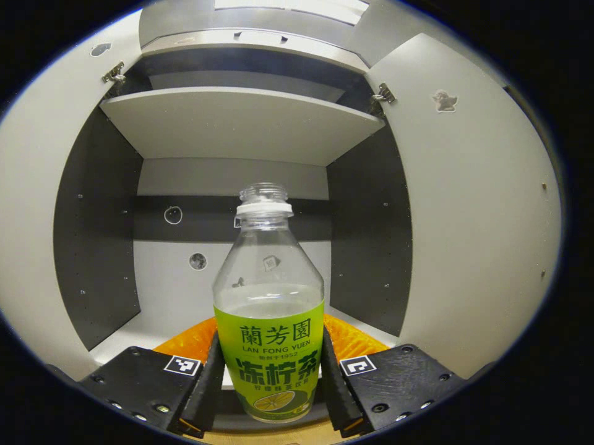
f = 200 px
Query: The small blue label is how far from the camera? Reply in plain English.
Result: I'd need a view that shows the small blue label, and this one doesn't.
Query: Where in the image can you see a green label?
Result: (x=268, y=321)
Query: For this image, determine the depth of the surface at (x=323, y=273). Reply in plain English.
Result: 471 millimetres.
Query: Quick one: depth of the surface at (x=156, y=215)? Reply in plain English.
Result: That's 340 millimetres.
Query: Give a pixel on an open white cabinet, and its distance along the optical axis in mm.
Result: (x=241, y=123), 292 millimetres
